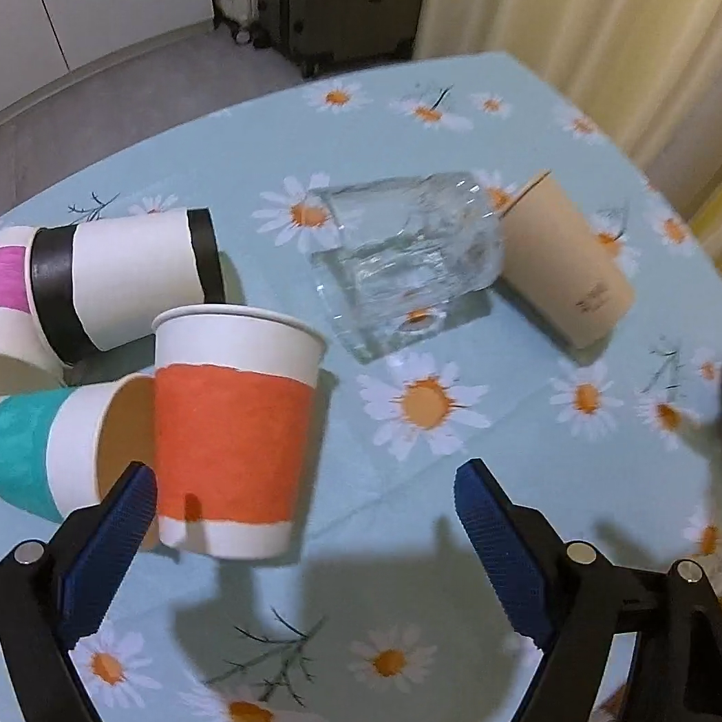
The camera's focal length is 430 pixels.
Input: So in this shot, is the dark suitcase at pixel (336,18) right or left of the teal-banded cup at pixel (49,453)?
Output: right
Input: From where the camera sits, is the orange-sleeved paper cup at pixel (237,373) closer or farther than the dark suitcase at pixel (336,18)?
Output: closer
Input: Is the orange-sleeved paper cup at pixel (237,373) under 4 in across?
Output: Yes.
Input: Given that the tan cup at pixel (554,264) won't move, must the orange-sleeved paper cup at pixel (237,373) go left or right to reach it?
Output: right
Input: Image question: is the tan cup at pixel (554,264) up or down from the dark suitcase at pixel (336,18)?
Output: down
